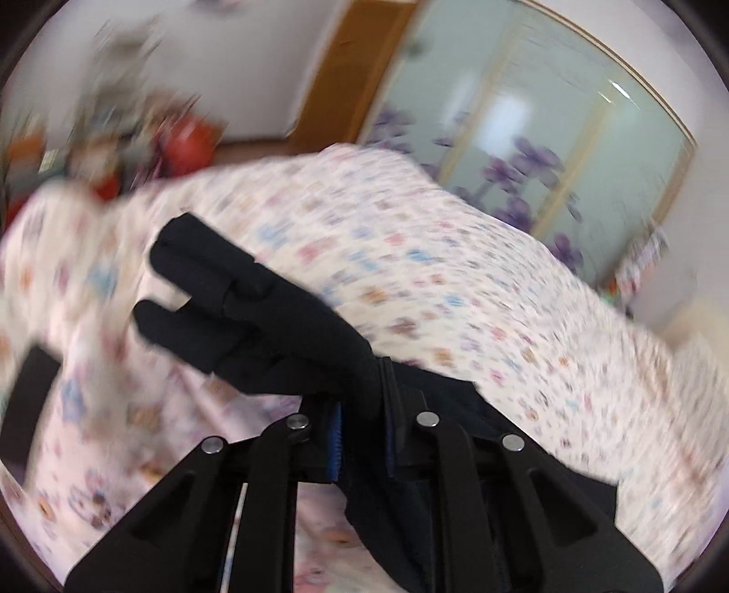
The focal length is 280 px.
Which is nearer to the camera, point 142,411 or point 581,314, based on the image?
point 142,411

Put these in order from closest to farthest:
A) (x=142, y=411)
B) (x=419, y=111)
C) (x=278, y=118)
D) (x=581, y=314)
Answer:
(x=142, y=411) < (x=581, y=314) < (x=419, y=111) < (x=278, y=118)

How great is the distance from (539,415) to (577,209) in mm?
2041

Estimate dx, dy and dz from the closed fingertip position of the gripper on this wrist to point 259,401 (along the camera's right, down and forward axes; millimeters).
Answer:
(-93, 56, 95)

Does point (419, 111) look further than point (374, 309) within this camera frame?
Yes

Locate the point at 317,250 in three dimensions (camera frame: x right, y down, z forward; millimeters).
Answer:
(-73, -76, 433)

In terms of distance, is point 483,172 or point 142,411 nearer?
point 142,411

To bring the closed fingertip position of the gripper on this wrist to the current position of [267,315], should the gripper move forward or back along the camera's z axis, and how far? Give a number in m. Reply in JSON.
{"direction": "back", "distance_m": 0.045}

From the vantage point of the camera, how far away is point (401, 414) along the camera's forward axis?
0.266 feet

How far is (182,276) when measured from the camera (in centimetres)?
8.0

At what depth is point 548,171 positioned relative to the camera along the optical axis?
1.581 m

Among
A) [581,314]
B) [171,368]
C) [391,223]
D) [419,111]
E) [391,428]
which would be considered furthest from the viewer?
[419,111]

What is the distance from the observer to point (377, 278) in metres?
0.442

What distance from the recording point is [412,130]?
6.170 ft

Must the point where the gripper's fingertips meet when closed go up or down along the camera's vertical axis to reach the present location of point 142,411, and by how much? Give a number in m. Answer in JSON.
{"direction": "down", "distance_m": 0.056}

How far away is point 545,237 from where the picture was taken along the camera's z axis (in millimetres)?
1817

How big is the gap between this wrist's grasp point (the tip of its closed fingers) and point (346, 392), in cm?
4.0

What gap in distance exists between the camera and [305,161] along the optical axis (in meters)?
0.615

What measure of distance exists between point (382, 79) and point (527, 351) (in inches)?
89.04

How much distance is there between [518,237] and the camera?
1.044m

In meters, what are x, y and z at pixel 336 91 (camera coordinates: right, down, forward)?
(-0.290, -2.162, 2.326)

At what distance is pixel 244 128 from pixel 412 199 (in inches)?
91.96

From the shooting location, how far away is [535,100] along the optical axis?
1359mm

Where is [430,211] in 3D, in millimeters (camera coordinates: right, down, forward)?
(194, -254, 776)

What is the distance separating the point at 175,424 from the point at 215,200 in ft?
1.117

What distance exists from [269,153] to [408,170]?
1.807m

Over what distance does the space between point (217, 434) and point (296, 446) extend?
0.166 m
